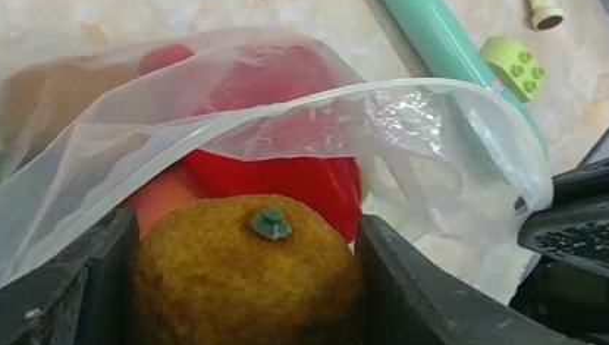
Input: Is pixel x=592, y=203 more distant from the camera than 9.1 cm? True or false?
Output: True.
Input: checking depth order, pixel x=348, y=320 or the teal pen @ x=411, y=3 nearer the camera?
Output: Pixel x=348, y=320.
Input: Kindly provide the distance between the fuzzy orange-brown fruit @ x=242, y=333 and the teal pen @ x=411, y=3. (in centimetres)
Output: 36.7 cm.
Input: Figure out whether the fuzzy orange-brown fruit @ x=242, y=333 or pixel x=600, y=50 is nearer the camera.
Output: The fuzzy orange-brown fruit @ x=242, y=333.
Input: How far does pixel x=348, y=320 sit from pixel x=269, y=234? (in centimetres)
Output: 2.2 cm.
Input: At what distance from the camera does pixel x=269, y=234 appear? (in centimetres)
Output: 11.8 cm.
